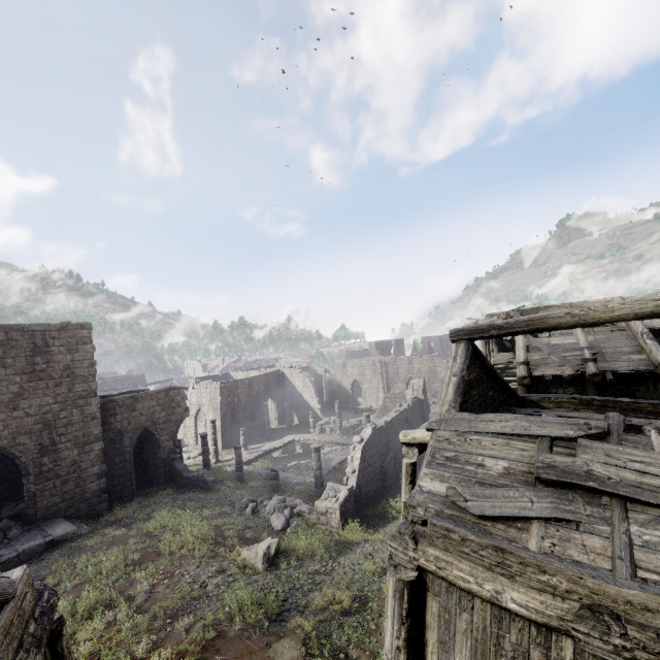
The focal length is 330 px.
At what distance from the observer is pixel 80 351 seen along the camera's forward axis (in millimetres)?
18000

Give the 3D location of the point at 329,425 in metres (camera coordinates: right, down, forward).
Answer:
(-0.06, 10.67, 36.91)

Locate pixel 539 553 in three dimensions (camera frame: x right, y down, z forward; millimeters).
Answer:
(2767, 2944, 4352)

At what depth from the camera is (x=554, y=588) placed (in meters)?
4.13

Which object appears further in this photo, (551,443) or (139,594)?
(139,594)

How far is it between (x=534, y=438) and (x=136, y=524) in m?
17.2

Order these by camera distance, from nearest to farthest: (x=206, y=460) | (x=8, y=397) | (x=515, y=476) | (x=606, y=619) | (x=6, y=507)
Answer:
(x=606, y=619) < (x=515, y=476) < (x=8, y=397) < (x=6, y=507) < (x=206, y=460)

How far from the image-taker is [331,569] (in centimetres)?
1198

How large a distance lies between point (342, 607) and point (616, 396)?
1740 cm

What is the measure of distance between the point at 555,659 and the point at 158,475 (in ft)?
81.7

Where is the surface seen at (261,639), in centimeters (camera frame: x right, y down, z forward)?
(-169, 766, 816)

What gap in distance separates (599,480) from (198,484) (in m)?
21.8

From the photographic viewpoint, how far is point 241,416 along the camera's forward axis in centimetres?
3638

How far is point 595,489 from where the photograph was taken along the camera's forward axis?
4.58m

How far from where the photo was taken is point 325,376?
166ft

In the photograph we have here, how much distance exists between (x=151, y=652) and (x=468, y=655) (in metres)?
7.40

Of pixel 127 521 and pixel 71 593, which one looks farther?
pixel 127 521

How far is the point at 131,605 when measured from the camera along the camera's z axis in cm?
962

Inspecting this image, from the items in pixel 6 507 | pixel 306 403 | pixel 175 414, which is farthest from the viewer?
pixel 306 403

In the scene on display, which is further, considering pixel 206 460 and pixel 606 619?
pixel 206 460

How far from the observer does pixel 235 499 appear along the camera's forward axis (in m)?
19.1

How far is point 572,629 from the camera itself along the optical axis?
3936 millimetres

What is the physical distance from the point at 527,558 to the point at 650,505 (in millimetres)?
1716
